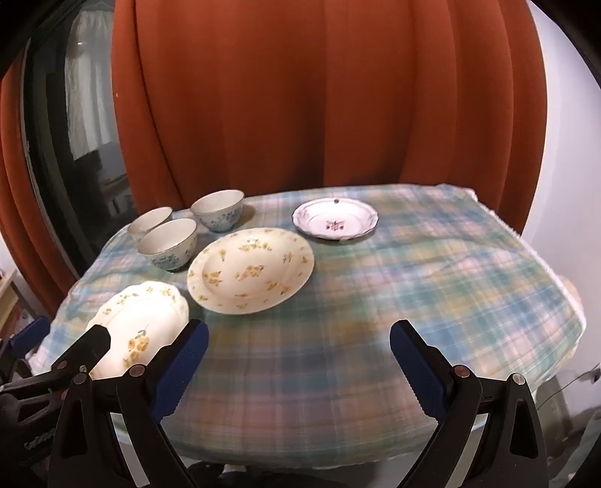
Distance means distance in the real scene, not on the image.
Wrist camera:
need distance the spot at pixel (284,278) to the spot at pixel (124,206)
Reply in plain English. I'd say 2723 millimeters.
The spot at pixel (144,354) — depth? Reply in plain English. Maybe 255 millimeters.
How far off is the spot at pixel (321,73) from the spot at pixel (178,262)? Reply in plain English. Best guess: 534 millimeters.
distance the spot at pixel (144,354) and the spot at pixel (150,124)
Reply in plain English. Straight line: 562 millimeters.
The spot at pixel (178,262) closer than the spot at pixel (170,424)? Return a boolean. False
